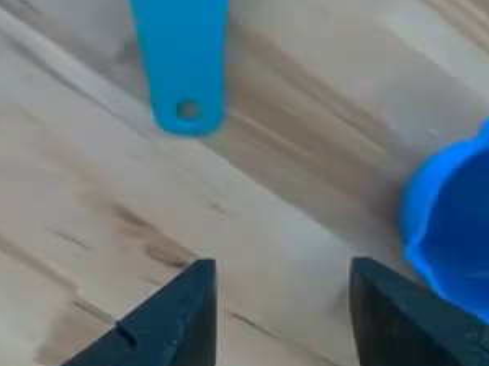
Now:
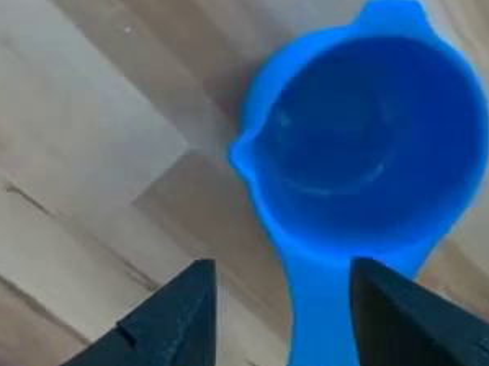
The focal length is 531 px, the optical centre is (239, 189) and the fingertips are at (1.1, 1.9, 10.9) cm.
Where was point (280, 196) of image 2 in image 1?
[453, 282]
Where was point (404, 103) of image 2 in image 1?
out of view
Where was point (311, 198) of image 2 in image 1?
[479, 281]
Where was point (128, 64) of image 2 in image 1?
[307, 205]
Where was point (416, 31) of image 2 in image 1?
out of view
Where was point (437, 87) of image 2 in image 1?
out of view
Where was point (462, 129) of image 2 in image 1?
out of view
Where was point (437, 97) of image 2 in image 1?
out of view
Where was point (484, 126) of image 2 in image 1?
out of view
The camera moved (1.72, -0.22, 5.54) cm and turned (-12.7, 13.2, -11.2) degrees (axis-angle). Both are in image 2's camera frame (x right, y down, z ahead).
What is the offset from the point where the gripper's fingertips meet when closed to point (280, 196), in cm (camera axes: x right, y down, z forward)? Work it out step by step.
Match in image 1: (453, 282)
Lens distortion: small
With the camera's turn undone = (453, 282) rotated by (12.7, -13.2, 11.2) degrees = (309, 187)
Disparity in x = 309 - 280 = 29 px
Pixels from centre = 309 - 239 = 70 px
Depth = (focal length * move right - pixels from centre * move ahead) / disparity = (531 * 1.72 - 70 * 5.54) / 29 = (913.32 - 387.8) / 29 = 525.52 / 29 = 18.1 cm
Right of the camera = (x - centre x) * depth / focal length = (280 - 239) * 18.1 / 531 = 1.4 cm
Down from the camera = (y - centre y) * depth / focal length = (196 - 189) * 18.1 / 531 = 0.2 cm
Offset = (right, down, depth) - fingertips = (1.4, 0.2, 18.1) - (1.1, 1.9, 10.9) = (0.3, -1.7, 7.2) cm
If I closed now, would that point be between the fingertips? no
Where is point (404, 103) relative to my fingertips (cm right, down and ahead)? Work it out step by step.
Match in image 1: out of view, so can't triangulate
Estimated depth: about 19.2 cm
Right of the camera = (x - centre x) * depth / focal length = (404 - 239) * 19.2 / 531 = 6.0 cm
Down from the camera = (y - centre y) * depth / focal length = (103 - 189) * 19.2 / 531 = -3.1 cm
Offset = (right, down, depth) - fingertips = (6.0, -3.1, 19.2) - (1.1, 1.9, 10.9) = (4.9, -5.0, 8.3) cm
If I closed now, would that point be between the fingertips? no
